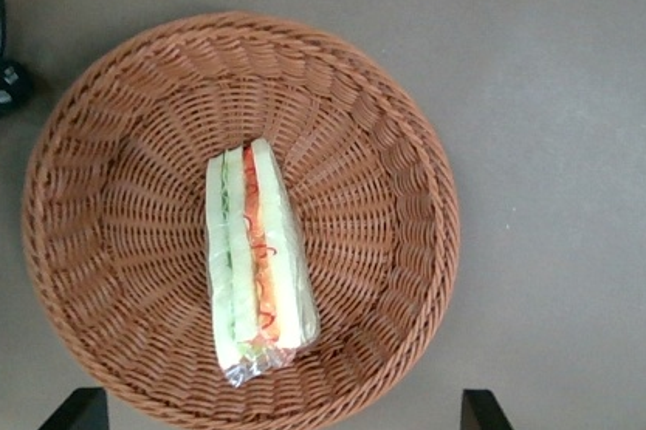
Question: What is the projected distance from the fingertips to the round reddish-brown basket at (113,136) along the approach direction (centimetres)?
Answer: 27.3 centimetres

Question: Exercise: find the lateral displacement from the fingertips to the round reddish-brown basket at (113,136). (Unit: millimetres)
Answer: Left 141 millimetres

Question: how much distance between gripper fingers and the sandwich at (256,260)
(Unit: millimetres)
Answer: 200 millimetres

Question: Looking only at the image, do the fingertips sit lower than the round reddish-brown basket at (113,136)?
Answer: Yes

